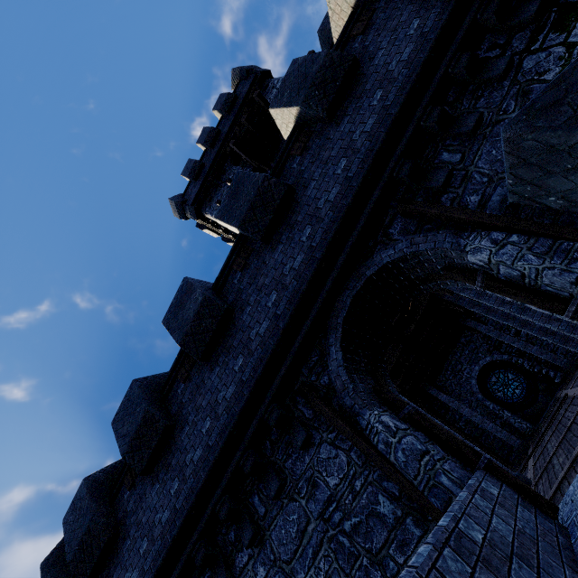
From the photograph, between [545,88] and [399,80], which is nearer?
[545,88]

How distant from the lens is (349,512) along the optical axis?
4.34m

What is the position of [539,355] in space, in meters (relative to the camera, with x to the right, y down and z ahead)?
(12.97, 3.44, 14.96)

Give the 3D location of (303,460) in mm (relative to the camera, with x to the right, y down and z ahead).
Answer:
(259, 2975, 5023)

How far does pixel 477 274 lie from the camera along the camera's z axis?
4.80 m

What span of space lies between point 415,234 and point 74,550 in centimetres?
1041

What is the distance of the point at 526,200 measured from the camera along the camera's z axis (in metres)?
3.47

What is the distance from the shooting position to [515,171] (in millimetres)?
3090

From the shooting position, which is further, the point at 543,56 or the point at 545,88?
the point at 543,56

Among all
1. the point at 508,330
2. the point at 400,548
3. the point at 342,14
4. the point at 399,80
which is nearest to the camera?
the point at 400,548

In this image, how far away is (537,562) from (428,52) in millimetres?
7083

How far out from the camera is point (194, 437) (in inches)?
244

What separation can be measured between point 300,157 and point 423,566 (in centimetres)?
680

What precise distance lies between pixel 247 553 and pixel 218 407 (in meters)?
2.52

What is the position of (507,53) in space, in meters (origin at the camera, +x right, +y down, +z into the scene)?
(3.64, -3.93, 4.82)

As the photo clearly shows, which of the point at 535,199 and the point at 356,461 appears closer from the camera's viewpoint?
the point at 535,199

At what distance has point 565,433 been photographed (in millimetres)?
7324

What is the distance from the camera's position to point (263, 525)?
16.9 feet

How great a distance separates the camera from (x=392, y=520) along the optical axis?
3977 millimetres

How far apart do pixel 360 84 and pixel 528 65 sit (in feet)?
9.33

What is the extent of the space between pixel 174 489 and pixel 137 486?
1546 millimetres

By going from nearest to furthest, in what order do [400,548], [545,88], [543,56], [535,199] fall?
[545,88] → [535,199] → [400,548] → [543,56]

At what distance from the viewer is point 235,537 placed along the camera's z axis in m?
5.43
